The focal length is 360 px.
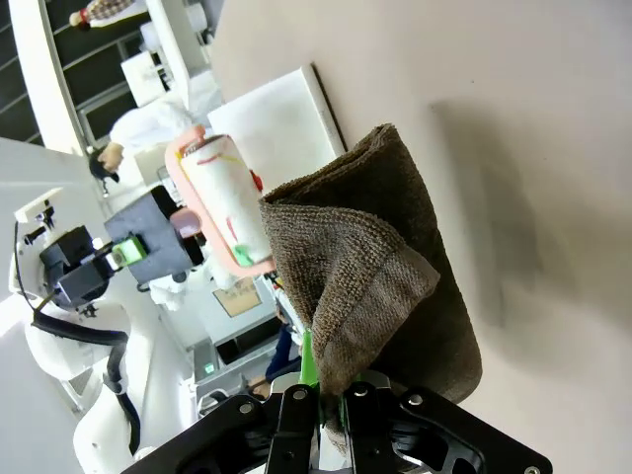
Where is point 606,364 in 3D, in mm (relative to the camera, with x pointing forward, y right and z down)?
(127, 143, 59)

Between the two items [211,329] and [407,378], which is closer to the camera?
[407,378]

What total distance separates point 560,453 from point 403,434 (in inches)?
7.86

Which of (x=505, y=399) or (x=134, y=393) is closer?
(x=505, y=399)

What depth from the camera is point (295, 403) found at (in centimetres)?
9.9

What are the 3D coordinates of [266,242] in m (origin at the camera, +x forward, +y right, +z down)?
(0.287, -0.039, -0.002)

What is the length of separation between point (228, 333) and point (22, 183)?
3.631m

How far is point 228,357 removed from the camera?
5.296m

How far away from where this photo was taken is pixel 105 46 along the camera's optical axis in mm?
4276

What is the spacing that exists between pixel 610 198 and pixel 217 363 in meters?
5.583

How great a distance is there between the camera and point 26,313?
0.335m

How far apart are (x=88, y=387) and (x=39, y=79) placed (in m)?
4.401

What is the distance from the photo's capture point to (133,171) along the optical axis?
4751 mm

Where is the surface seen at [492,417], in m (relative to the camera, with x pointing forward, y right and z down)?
(0.266, 0.156, 0.152)

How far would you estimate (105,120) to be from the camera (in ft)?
15.352

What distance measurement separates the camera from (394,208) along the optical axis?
13.0cm

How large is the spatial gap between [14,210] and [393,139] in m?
3.574

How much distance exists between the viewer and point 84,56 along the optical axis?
4.175 metres

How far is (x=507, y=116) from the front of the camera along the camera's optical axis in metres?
0.134

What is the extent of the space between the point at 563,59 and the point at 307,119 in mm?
227

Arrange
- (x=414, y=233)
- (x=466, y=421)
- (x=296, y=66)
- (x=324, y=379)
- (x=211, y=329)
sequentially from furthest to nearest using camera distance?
1. (x=211, y=329)
2. (x=296, y=66)
3. (x=414, y=233)
4. (x=324, y=379)
5. (x=466, y=421)

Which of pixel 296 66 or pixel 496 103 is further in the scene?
pixel 296 66

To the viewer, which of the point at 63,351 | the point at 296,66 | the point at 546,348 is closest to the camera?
the point at 546,348
